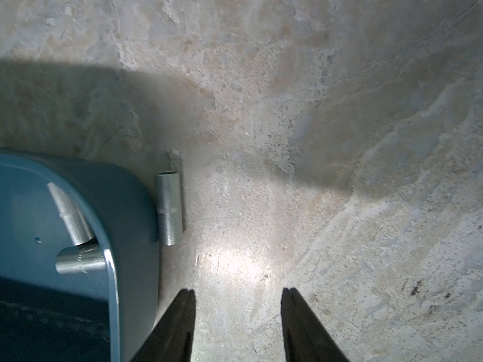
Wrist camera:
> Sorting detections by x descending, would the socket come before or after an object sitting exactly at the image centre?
after
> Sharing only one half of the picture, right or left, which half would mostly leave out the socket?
right
